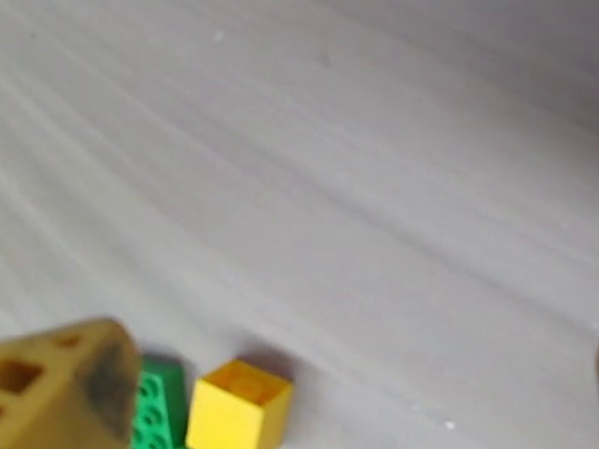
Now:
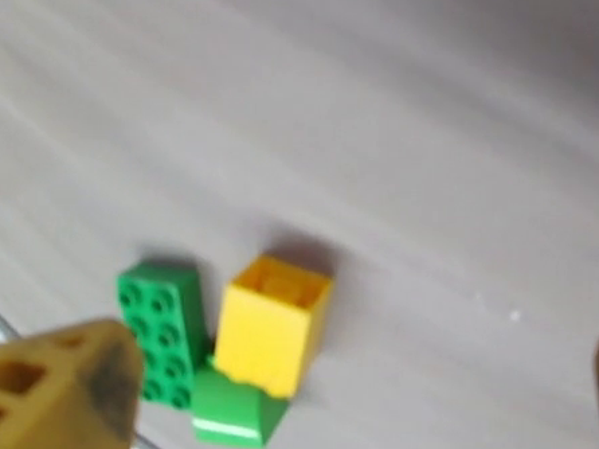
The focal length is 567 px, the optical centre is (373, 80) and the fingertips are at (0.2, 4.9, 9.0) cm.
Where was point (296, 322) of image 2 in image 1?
[253, 416]
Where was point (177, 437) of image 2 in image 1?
out of view
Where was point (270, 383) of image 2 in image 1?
out of view
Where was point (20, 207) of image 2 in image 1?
[38, 299]
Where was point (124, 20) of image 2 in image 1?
[126, 152]
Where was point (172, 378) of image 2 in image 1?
out of view
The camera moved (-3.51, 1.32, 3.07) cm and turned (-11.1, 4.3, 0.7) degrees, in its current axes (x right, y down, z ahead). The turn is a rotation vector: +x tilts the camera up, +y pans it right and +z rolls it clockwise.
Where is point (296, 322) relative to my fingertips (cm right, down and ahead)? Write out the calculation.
Match in image 1: (253, 416)
Lens distortion: too large to triangulate
Estimated depth ≈ 17.5 cm
Right of the camera ≈ -2.6 cm
Down from the camera ≈ 8.1 cm
From the fingertips = (right, down, depth) - fingertips = (-2.6, 8.1, 17.5) - (0.2, 4.9, 9.0) = (-2.8, 3.2, 8.5) cm
If I closed now, would that point be between the fingertips? no
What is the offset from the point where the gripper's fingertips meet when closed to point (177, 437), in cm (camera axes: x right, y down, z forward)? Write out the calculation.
Match in image 1: out of view, so can't triangulate
Estimated depth ≈ 22.7 cm
Right of the camera ≈ -9.9 cm
Down from the camera ≈ 18.1 cm
From the fingertips = (right, down, depth) - fingertips = (-9.9, 18.1, 22.7) - (0.2, 4.9, 9.0) = (-10.1, 13.2, 13.7) cm
If I closed now, would that point be between the fingertips? no
